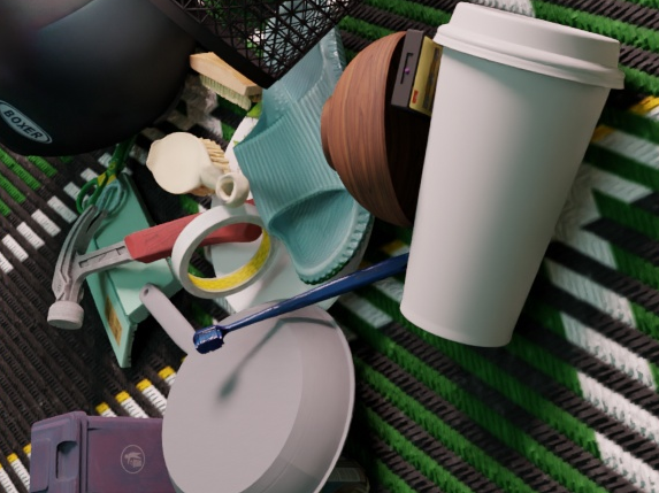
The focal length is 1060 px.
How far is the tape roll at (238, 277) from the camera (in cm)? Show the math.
Edges: (171, 252), (272, 252)
Real size parallel to the image plane ≈ 8.8 cm
Size in the image = 272 - 171 = 101 px
Distance from the camera = focal length × real size / size in the image = 1060 × 8.8 / 101 = 92.4 cm
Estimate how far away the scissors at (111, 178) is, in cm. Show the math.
Edges: (135, 141), (78, 210)
Real size parallel to the image plane ≈ 10.2 cm
Size in the image = √((135 - 78)² + (210 - 141)²) = 89 px
Distance from the camera = focal length × real size / size in the image = 1060 × 10.2 / 89 = 121.5 cm
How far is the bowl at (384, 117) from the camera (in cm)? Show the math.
Edges: (411, 29), (378, 219)
Real size parallel to the image plane ≈ 14.7 cm
Size in the image = √((411 - 378)² + (219 - 29)²) = 193 px
Distance from the camera = focal length × real size / size in the image = 1060 × 14.7 / 193 = 80.7 cm
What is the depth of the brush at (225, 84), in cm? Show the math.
Edges: (190, 55), (256, 103)
Real size parallel to the image plane ≈ 8.2 cm
Size in the image = √((256 - 190)² + (103 - 55)²) = 82 px
Distance from the camera = focal length × real size / size in the image = 1060 × 8.2 / 82 = 106.0 cm
